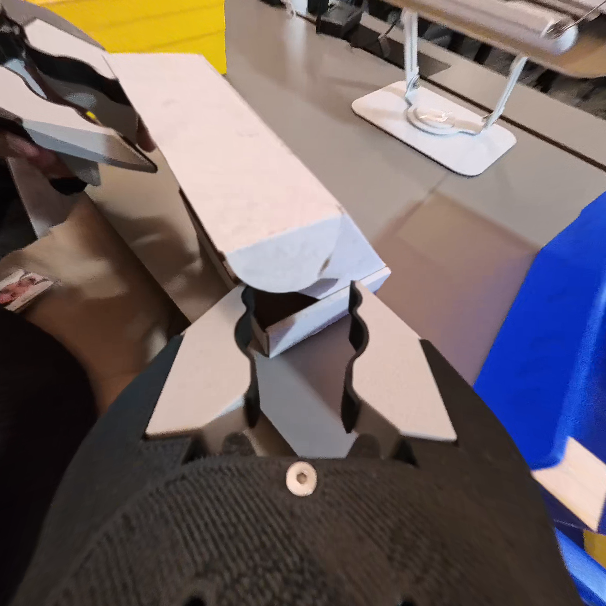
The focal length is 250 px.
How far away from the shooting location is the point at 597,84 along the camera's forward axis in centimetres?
236.0

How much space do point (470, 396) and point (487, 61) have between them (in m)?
3.488

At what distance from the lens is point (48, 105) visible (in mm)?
147

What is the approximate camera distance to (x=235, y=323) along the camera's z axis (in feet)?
0.318

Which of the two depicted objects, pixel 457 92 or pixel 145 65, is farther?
pixel 457 92

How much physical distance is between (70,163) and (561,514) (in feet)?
1.247

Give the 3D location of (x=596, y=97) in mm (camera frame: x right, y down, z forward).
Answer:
(2623, -1837, 2275)

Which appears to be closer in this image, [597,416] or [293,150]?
[597,416]

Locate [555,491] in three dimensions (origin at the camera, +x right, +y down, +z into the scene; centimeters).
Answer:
(13.9, 10.4, 14.0)

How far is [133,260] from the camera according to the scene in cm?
31.8

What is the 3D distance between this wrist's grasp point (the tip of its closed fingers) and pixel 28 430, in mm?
219

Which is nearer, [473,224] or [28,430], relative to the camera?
[28,430]

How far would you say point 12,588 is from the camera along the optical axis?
0.482 ft

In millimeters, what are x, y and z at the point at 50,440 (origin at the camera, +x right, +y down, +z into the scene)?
(-184, 100, 185)

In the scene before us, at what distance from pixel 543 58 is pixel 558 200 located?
177 mm

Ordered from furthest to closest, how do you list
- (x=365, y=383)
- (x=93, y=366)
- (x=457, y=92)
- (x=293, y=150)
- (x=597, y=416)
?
(x=457, y=92) > (x=293, y=150) > (x=93, y=366) > (x=597, y=416) > (x=365, y=383)

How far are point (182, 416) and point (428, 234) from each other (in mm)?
301

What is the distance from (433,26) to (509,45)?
9.524ft

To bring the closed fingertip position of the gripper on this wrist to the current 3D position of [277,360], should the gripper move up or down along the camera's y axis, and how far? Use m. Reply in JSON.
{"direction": "down", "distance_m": 0.061}

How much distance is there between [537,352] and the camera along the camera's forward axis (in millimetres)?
152

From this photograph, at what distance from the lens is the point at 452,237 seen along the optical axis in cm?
28.8

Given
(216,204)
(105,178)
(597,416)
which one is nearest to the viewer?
(216,204)

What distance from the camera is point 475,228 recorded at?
0.298 m

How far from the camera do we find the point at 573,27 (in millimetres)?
211

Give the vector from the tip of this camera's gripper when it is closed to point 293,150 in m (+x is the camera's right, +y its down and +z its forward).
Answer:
(-0.012, -0.190, 0.187)

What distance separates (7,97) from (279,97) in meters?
0.356

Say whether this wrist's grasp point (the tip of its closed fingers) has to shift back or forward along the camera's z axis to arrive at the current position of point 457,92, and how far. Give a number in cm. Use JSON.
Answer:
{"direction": "forward", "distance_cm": 31.2}
